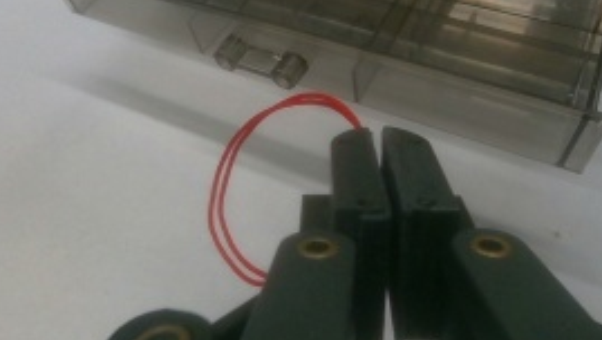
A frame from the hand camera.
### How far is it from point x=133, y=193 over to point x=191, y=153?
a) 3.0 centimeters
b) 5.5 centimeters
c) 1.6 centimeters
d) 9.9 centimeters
a)

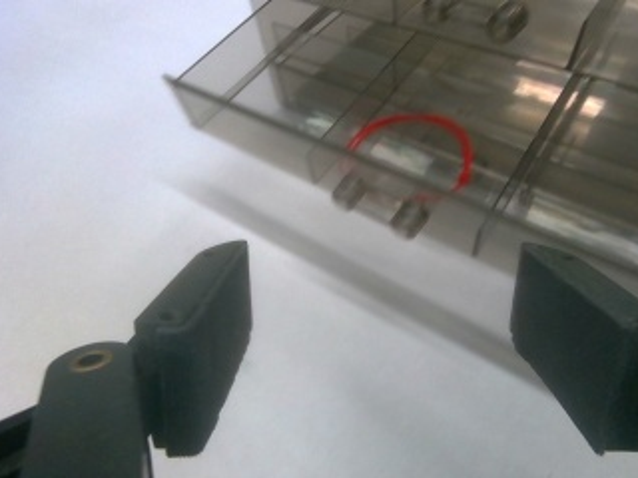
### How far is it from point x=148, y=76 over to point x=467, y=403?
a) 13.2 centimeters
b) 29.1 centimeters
b)

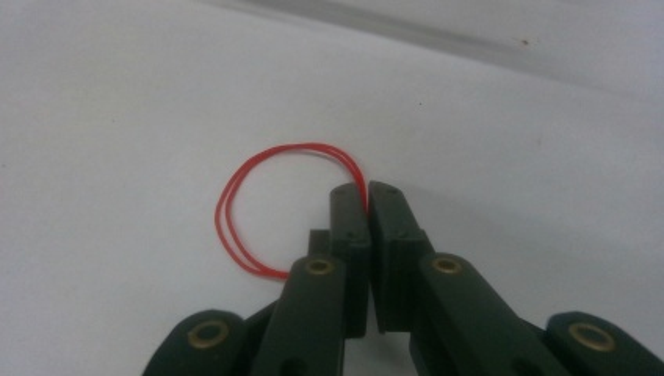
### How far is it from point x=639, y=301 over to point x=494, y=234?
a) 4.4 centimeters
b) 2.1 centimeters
a)

